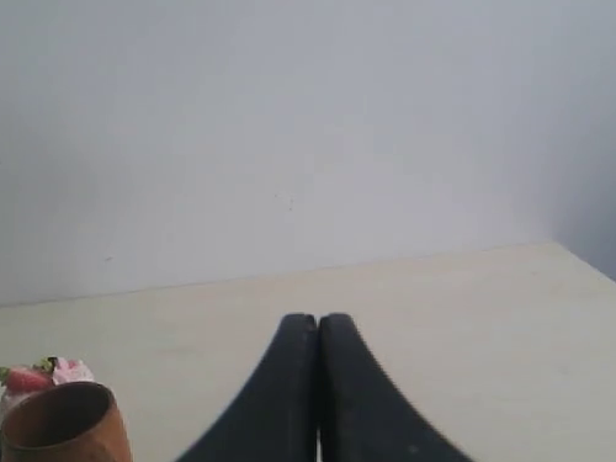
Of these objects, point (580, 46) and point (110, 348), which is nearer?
point (110, 348)

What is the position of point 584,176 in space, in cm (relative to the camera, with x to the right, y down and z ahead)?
(33.8, -6.7, 74.2)

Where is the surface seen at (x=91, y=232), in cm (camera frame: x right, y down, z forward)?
(-23.9, 0.1, 67.7)

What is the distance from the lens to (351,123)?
0.673 metres

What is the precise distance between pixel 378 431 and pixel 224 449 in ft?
0.063

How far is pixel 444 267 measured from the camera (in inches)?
28.28

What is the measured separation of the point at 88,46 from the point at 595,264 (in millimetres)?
662

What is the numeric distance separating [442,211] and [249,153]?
0.801 ft

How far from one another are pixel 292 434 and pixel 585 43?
71.8 centimetres

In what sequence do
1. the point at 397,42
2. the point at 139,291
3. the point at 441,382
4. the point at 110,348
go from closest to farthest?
1. the point at 441,382
2. the point at 110,348
3. the point at 397,42
4. the point at 139,291

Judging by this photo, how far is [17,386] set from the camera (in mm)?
464

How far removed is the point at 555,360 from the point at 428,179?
25.7 centimetres

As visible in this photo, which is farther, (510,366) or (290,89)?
(290,89)

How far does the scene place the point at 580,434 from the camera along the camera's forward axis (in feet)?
1.471

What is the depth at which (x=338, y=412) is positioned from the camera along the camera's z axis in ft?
0.278

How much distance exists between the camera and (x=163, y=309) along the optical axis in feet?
2.172

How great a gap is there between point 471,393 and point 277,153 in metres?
0.323

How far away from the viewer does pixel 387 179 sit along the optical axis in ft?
2.314

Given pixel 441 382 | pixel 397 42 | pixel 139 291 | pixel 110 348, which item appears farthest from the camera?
pixel 139 291

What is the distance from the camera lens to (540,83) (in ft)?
2.254

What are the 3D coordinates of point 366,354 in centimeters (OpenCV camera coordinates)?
(1.0, 2.0, 10.1)

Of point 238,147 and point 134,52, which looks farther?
point 238,147

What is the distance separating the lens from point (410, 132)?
27.05 inches
